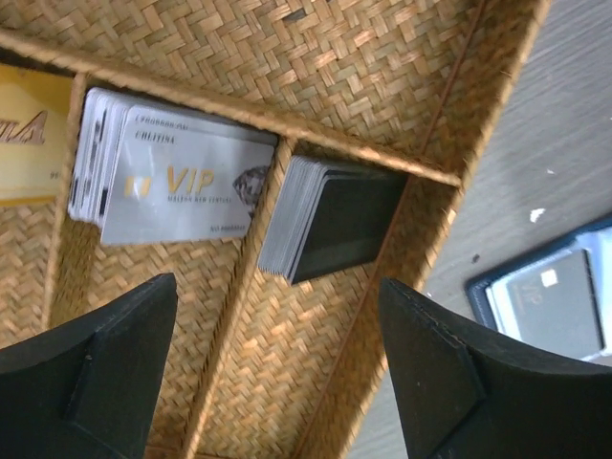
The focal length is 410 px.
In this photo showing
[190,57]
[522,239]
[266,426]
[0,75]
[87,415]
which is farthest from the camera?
[266,426]

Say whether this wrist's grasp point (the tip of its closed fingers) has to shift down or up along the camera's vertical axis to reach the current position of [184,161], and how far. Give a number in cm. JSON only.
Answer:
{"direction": "up", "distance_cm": 4.9}

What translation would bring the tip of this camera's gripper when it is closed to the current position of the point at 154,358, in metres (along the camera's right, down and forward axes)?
(-0.033, 0.019, -0.030)

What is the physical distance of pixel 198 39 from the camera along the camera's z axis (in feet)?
0.67

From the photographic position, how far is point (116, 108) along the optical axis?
15.7 cm

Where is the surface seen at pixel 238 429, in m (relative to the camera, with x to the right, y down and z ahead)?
(-0.050, 0.147, 0.299)

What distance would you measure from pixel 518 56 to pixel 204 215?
15.4cm

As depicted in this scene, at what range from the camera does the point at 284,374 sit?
0.29m

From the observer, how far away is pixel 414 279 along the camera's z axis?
8.21 inches

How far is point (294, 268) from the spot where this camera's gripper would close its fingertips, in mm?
40

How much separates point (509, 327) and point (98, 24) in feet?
0.99

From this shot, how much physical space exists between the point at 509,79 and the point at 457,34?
0.06 m

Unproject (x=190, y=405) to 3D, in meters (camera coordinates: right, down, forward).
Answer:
(-0.081, 0.124, 0.285)

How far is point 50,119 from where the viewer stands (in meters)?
0.18

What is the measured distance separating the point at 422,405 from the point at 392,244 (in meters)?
0.15

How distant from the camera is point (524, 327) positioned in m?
0.28

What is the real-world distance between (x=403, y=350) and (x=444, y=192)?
0.11 metres

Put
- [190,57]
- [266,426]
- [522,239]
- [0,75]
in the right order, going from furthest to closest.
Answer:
[266,426]
[522,239]
[190,57]
[0,75]

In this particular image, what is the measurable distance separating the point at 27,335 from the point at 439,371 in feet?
0.86

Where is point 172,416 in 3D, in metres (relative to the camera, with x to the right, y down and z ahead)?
(-0.095, 0.133, 0.287)

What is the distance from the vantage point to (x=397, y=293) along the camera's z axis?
4.95 inches

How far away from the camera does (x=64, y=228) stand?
17.6 cm

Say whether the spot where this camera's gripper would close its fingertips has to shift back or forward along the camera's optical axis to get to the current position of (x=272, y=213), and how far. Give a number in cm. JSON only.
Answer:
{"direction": "forward", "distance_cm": 3.1}

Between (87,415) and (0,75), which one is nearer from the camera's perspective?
(87,415)

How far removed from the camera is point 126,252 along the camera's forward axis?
0.787 ft

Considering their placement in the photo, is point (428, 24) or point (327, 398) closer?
point (428, 24)

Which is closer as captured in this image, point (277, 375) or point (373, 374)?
point (373, 374)
